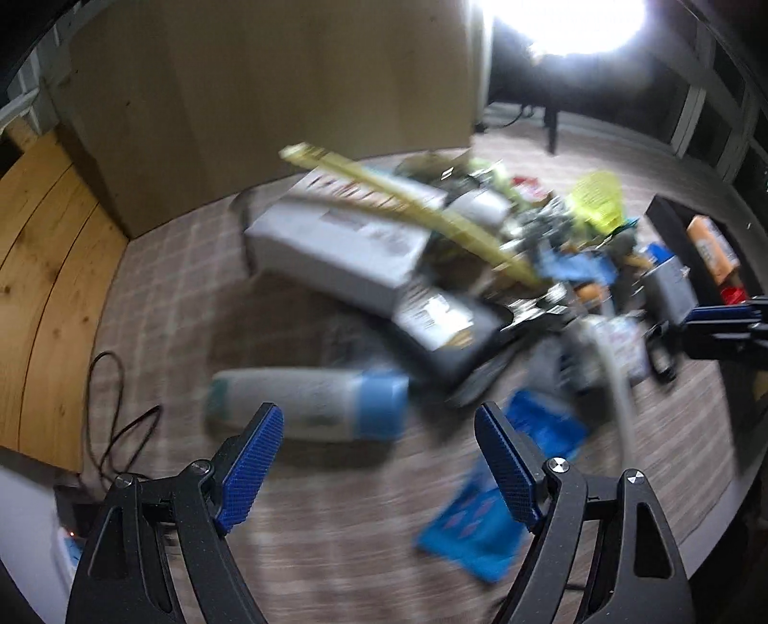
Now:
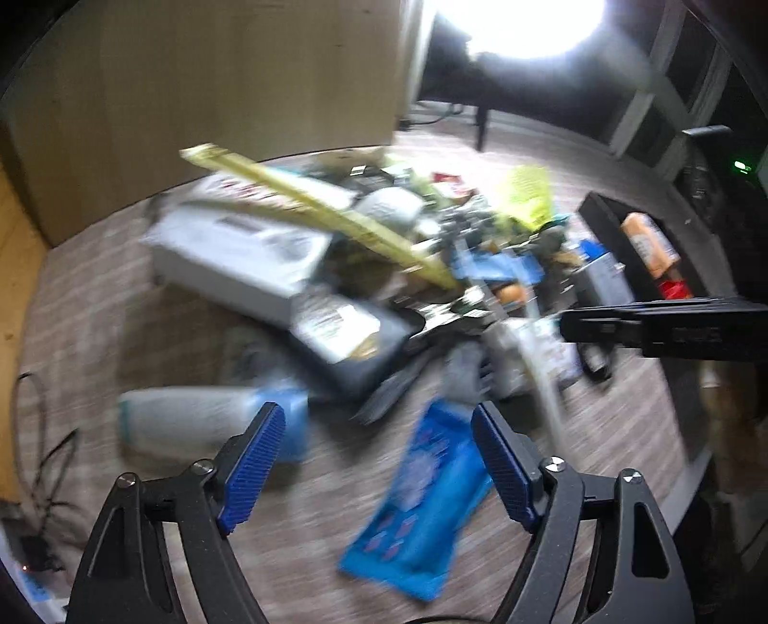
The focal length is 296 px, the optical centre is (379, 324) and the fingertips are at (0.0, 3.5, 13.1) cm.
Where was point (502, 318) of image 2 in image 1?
[581, 316]
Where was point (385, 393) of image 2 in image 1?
[476, 380]
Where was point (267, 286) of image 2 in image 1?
[373, 276]
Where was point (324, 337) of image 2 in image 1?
[423, 326]
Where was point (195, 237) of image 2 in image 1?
[301, 230]
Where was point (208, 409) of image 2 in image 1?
[310, 388]
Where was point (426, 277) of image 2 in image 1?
[513, 275]
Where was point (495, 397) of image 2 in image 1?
[572, 388]
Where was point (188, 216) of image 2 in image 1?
[291, 210]
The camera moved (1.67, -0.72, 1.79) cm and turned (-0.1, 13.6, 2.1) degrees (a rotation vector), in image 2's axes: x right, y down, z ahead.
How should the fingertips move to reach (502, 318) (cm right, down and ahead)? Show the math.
Match in image 1: (581, 316)
Lens distortion: too large to triangulate
Estimated depth ≈ 20.7 cm
Right of the camera ≈ 9.1 cm
Down from the camera ≈ -0.4 cm
From the fingertips = (right, down, depth) - fingertips = (9.1, -0.4, 20.7) - (0.0, 3.5, 13.1) = (9.1, -3.9, 7.6) cm
Would closing now pinch that exact spot? no
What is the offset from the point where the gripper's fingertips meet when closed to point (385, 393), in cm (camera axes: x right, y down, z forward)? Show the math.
Match in image 1: (476, 380)
Lens distortion: too large to triangulate
Estimated depth ≈ 17.4 cm
Right of the camera = (x - centre x) * depth / focal length = (385 - 379) * 17.4 / 296 = 0.4 cm
Down from the camera = (y - centre y) * depth / focal length = (393 - 324) * 17.4 / 296 = 4.1 cm
From the fingertips = (right, down, depth) - fingertips = (0.4, 4.1, 17.4) - (0.0, 3.5, 13.1) = (0.4, 0.6, 4.3) cm
Would closing now pinch that exact spot? no
